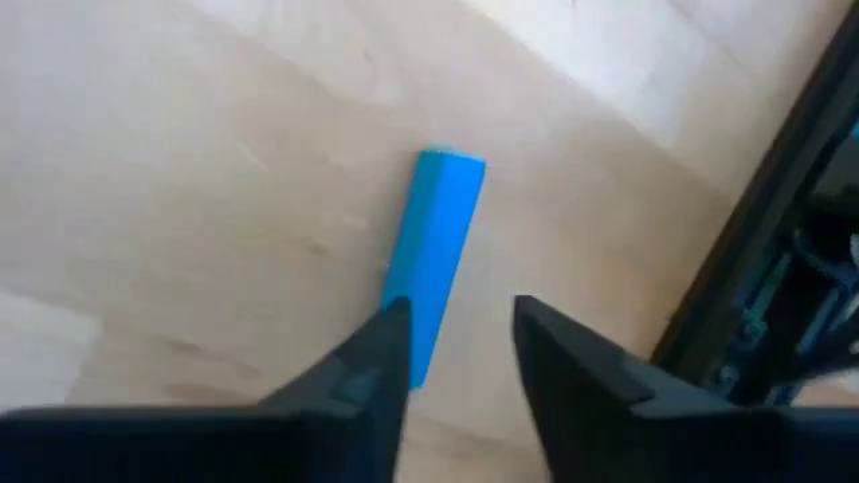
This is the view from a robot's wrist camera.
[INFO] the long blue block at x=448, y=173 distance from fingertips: 0.041 meters.
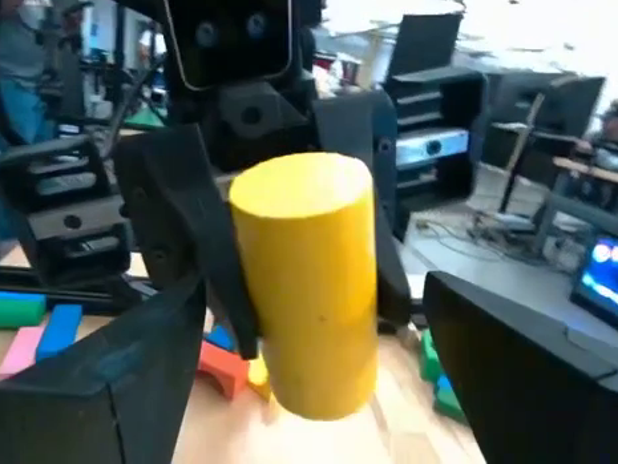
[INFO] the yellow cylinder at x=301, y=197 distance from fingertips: 0.038 meters.
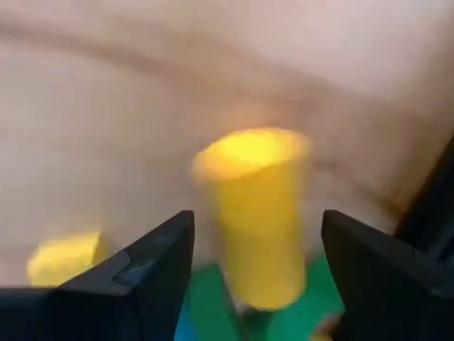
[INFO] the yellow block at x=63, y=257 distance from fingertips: 0.073 meters.
